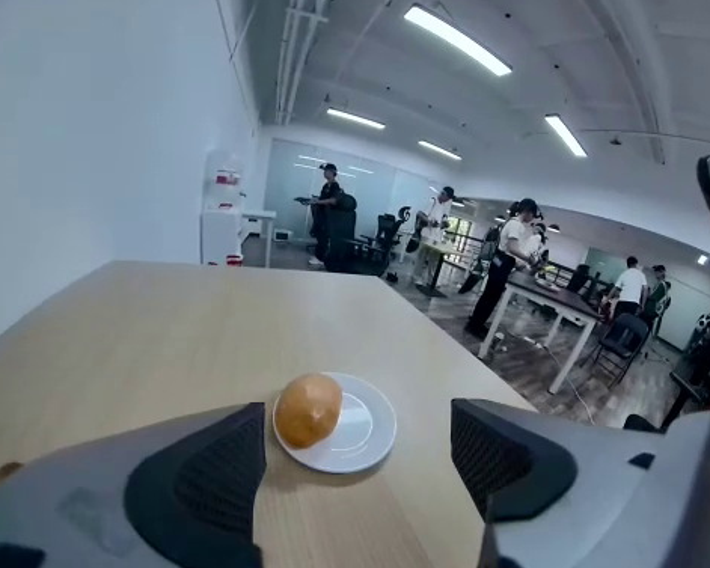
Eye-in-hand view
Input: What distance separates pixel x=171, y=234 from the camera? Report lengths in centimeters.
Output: Looks like 103 cm.
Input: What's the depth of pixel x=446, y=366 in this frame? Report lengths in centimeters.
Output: Its depth is about 40 cm.
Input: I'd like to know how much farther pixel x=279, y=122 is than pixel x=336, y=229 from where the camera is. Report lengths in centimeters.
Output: Pixel x=279, y=122 is farther by 188 cm.
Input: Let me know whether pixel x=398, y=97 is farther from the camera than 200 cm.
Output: yep
